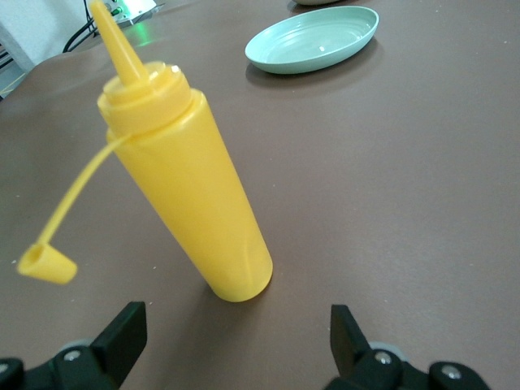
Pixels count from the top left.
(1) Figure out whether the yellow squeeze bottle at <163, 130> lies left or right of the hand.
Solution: The answer is left.
